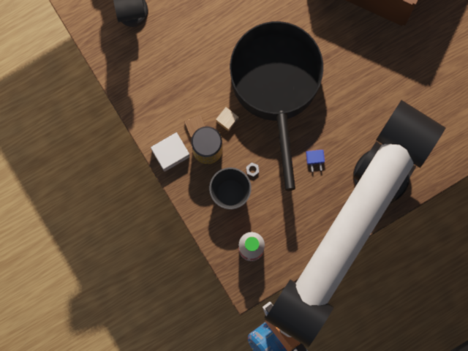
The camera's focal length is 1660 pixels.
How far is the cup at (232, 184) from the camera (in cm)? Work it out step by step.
Physical size ≈ 9.3 cm
Edges: (215, 202), (244, 173)
Size in the image = √((244 − 215)² + (202 − 173)²) = 41 px
Distance = focal length × physical size ÷ size in the image = 1660 × 9.3 ÷ 41 = 376.5 cm
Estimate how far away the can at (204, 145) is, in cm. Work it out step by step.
Physical size ≈ 6.3 cm
Edges: (191, 145), (221, 145)
Size in the image = 221 − 191 = 30 px
Distance = focal length × physical size ÷ size in the image = 1660 × 6.3 ÷ 30 = 348.6 cm
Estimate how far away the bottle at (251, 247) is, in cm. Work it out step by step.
Physical size ≈ 6.0 cm
Edges: (251, 232), (251, 260)
Size in the image = 260 − 232 = 28 px
Distance = focal length × physical size ÷ size in the image = 1660 × 6.0 ÷ 28 = 355.7 cm
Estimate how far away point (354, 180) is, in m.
3.584
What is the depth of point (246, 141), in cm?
362.6
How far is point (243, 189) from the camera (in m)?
3.608
